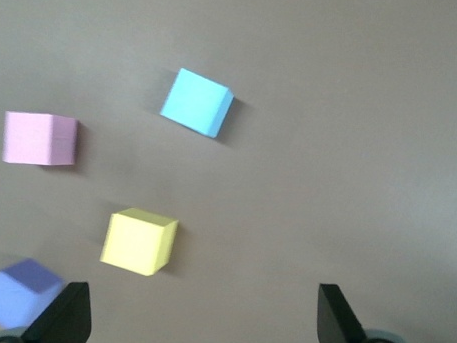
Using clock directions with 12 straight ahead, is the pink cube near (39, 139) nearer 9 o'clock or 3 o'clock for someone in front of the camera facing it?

3 o'clock

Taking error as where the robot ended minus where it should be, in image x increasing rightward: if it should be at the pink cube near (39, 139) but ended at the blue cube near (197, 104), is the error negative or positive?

Positive

